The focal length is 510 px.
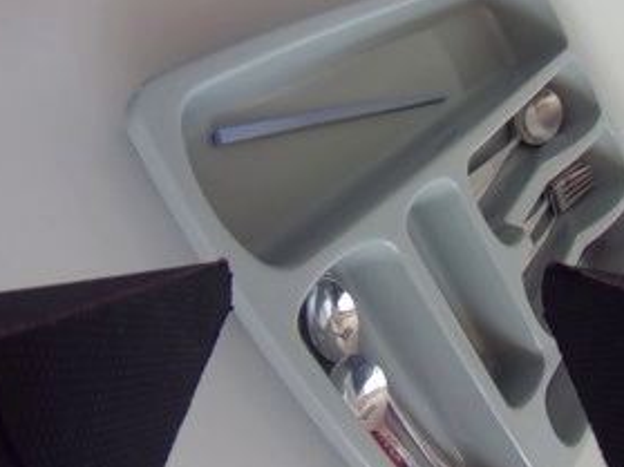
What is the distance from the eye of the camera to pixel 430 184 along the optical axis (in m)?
0.228

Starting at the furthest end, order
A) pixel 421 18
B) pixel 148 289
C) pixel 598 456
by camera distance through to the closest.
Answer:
1. pixel 598 456
2. pixel 421 18
3. pixel 148 289

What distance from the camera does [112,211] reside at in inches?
7.18

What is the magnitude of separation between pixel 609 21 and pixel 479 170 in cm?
42.4

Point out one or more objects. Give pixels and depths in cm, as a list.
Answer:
- fork [578,186]: 38.9 cm
- thin blue stick [320,117]: 24.7 cm

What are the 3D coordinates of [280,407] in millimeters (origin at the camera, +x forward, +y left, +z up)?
(207, 15, -74)

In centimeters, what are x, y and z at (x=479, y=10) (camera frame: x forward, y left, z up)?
(37.9, -13.8, 18.6)

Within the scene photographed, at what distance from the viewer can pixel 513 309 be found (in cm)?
24.8

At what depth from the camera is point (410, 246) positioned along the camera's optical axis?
0.692 ft

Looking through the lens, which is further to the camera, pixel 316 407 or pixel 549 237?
pixel 549 237

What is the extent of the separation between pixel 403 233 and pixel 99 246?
0.121 metres

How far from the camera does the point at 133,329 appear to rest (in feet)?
0.228

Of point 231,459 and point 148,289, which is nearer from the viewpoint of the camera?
point 148,289

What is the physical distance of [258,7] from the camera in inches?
9.58

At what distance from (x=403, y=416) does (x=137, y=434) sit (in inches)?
7.38

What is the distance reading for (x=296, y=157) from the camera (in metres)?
0.237

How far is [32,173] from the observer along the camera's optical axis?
0.165 meters

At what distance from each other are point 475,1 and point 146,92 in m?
0.316
